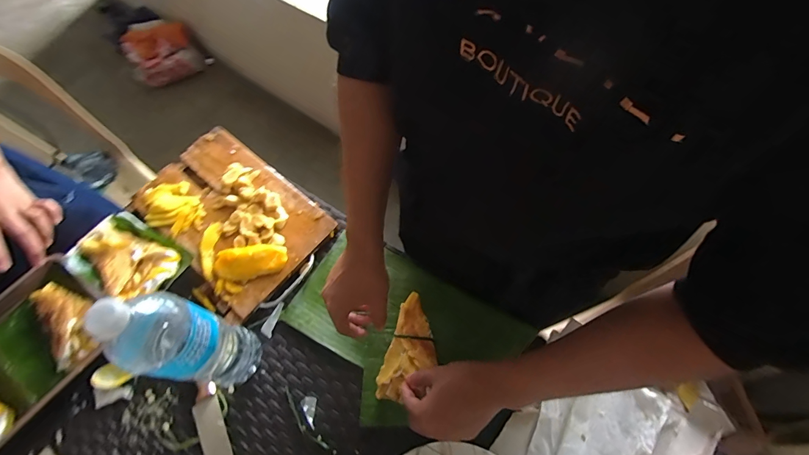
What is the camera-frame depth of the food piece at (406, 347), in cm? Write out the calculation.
Edges: (416, 292), (381, 399)
Actual size across the view: about 15.7 cm
Size in the image = sqrt((416 - 381)^2 + (399 - 292)^2) = 113 px
Focal length: about 380 px
Distance from the camera = focal length * actual size / size in the image = 380 * 15.7 / 113 = 52.8 cm
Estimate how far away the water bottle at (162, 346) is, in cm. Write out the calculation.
Edges: (83, 324), (261, 349)
Actual size across the view: about 20.9 cm
Size in the image = sqrt((261 - 83)^2 + (349 - 324)^2) = 180 px
Distance from the camera = focal length * actual size / size in the image = 380 * 20.9 / 180 = 44.1 cm
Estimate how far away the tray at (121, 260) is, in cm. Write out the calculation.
Edges: (85, 235), (167, 286)
Actual size across the view: about 14.9 cm
Size in the image = sqrt((167 - 85)^2 + (286 - 235)^2) = 97 px
Distance from the camera = focal length * actual size / size in the image = 380 * 14.9 / 97 = 58.4 cm
